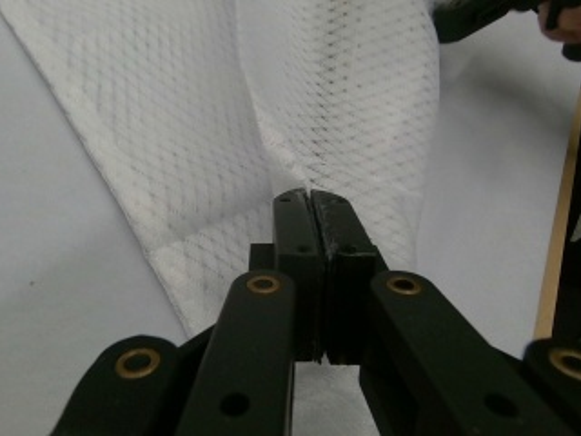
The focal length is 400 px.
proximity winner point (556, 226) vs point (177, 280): point (177, 280)
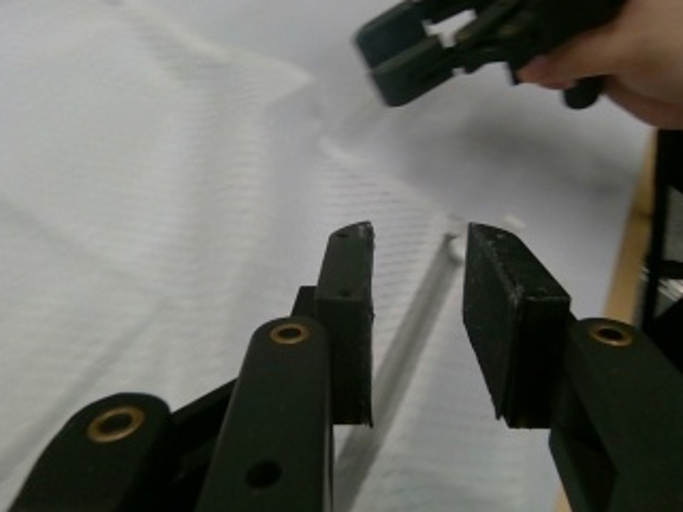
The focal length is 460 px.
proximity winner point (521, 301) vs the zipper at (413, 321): point (521, 301)
